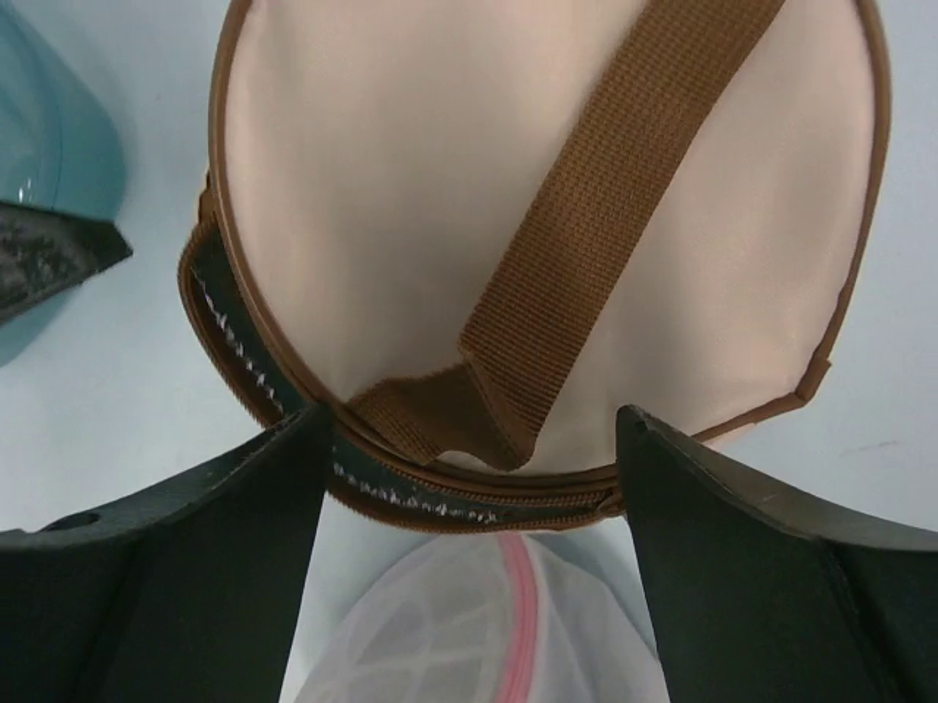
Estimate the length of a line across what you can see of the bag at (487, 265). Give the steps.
Actual size ≈ 18.5 cm
Edge pixels: (181, 265), (858, 265)
Apparent size = 858 - 181 = 677 px
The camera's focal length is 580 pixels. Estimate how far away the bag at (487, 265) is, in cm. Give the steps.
Distance = focal length * actual size / apparent size = 580 * 18.5 / 677 = 15.8 cm
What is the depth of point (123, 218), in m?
0.345
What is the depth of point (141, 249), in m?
0.348
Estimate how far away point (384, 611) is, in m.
0.300
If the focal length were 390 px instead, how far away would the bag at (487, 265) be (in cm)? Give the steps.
Distance = focal length * actual size / apparent size = 390 * 18.5 / 677 = 10.7 cm
